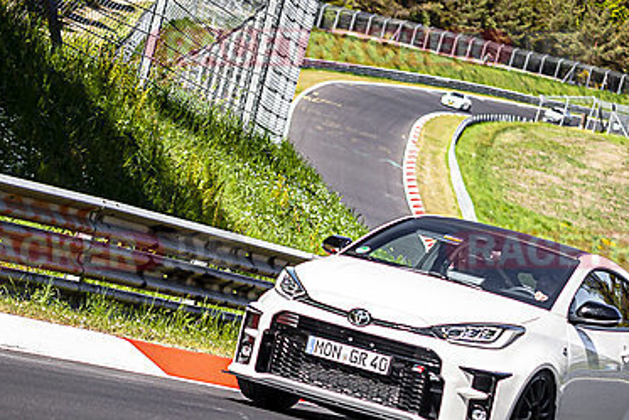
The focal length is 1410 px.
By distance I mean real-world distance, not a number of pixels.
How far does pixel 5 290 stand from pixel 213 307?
2.62m

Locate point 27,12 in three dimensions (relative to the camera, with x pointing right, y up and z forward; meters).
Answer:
(-3.23, 2.22, 16.22)

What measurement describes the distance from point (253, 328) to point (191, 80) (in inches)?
390

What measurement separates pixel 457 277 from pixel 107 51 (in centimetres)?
878

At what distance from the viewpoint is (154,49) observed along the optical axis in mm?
17733

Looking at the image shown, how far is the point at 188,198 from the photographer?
16.5 m

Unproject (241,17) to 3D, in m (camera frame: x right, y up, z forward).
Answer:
(-0.94, 2.51, 18.70)

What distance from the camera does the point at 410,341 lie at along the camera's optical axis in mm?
8532

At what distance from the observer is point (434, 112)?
2684 inches

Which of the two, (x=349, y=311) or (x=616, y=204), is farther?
(x=616, y=204)

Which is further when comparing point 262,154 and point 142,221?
point 262,154

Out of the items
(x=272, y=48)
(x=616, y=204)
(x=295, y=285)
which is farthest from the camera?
(x=616, y=204)

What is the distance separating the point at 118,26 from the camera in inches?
690

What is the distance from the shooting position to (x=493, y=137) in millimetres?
63483

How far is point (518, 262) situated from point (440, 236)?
0.61m

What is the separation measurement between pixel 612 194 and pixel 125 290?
48777 mm

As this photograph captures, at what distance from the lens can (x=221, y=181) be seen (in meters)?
17.4

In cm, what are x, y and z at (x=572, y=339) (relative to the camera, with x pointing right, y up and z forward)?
(174, -88, 948)

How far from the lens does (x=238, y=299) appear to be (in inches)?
547

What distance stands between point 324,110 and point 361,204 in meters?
18.0

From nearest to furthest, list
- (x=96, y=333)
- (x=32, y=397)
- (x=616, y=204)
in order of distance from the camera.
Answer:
(x=32, y=397), (x=96, y=333), (x=616, y=204)

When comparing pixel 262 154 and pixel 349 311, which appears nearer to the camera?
pixel 349 311

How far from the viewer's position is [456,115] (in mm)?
66946
